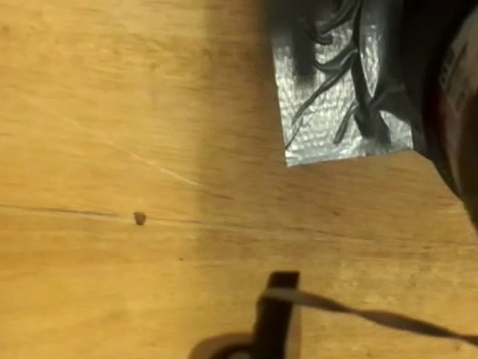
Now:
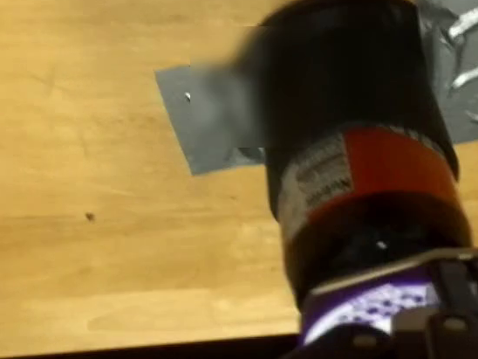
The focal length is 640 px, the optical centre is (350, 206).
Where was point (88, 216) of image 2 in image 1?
[137, 217]
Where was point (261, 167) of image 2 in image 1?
[381, 156]
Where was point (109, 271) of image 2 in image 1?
[147, 322]
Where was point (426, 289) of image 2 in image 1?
moved
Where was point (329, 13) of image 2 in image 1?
out of view
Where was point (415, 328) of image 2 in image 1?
on the gripper
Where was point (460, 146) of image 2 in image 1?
out of view
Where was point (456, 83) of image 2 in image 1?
out of view
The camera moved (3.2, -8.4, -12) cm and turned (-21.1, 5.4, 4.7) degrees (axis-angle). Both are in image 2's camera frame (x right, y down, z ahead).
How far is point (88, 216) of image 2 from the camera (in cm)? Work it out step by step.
Match in image 1: (137, 217)
Lens distortion: small
Without the rotation = (137, 217) rotated by (21.1, -5.4, -4.7) degrees = (43, -10)
Parallax in y = -10 - 216 = -226 px
Pixels from centre = -10 - 206 = -216 px
Depth = (focal length * move down - pixels from centre * move ahead) / parallax = (640 * (-8.4) - (-216) * (-12)) / (-226) = (-5376 - 2592) / (-226) = -7968 / (-226) = 35.3 cm
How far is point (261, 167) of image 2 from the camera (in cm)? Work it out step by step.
Match in image 1: (381, 156)
Lens distortion: small
Without the rotation = (381, 156) rotated by (21.1, -5.4, -4.7) degrees = (305, -100)
Parallax in y = -100 - 167 = -267 px
Pixels from centre = -100 - 206 = -306 px
Depth = (focal length * move down - pixels from centre * move ahead) / parallax = (640 * (-8.4) - (-306) * (-12)) / (-267) = (-5376 - 3672) / (-267) = -9048 / (-267) = 33.9 cm
